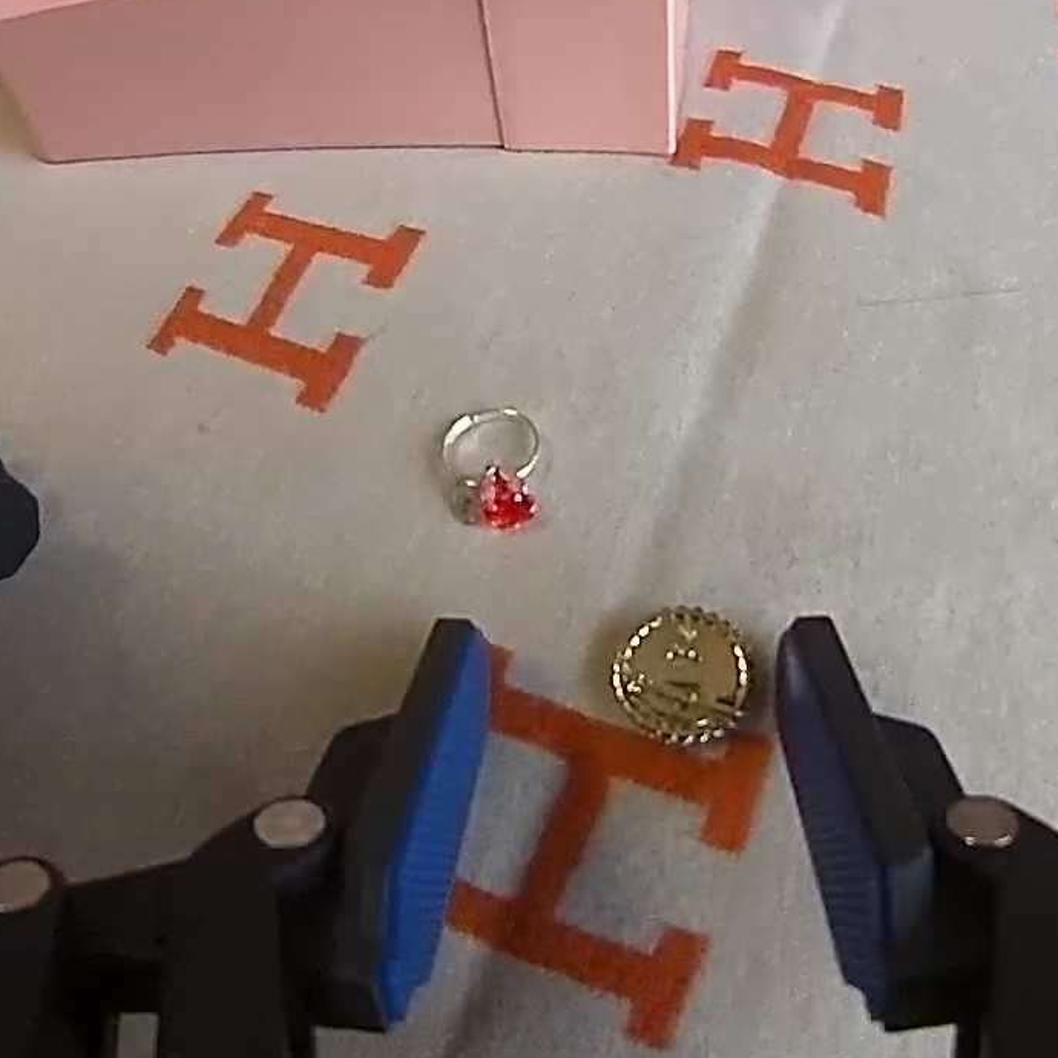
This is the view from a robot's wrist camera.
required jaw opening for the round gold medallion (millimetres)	19
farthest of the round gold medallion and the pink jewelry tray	pink jewelry tray
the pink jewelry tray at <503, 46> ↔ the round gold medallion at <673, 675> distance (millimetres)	120
